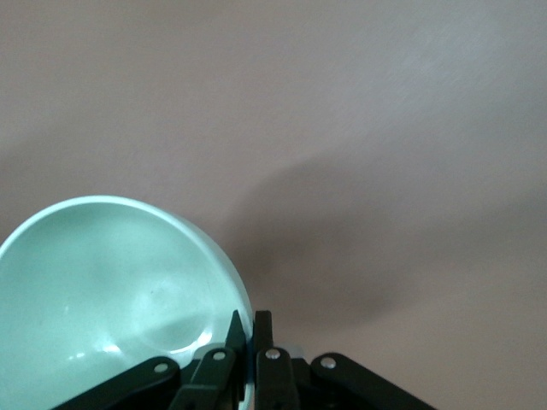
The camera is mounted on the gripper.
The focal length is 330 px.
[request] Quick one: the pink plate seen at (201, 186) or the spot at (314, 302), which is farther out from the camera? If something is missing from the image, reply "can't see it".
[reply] can't see it
[request] Point to a green bowl. If something is missing from the image, reply "can't see it".
[reply] (110, 299)
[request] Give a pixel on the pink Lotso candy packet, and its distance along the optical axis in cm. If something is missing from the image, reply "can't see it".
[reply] can't see it
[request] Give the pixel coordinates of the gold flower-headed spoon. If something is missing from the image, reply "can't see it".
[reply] can't see it
[request] If I'm looking through this camera, how far away is the spot at (352, 184) (cm)? Leave out the unit.
[reply] 24.9
[request] camera to the spot at (231, 42) distance pls
(in cm) Leave out the unit.
[reply] 24.9
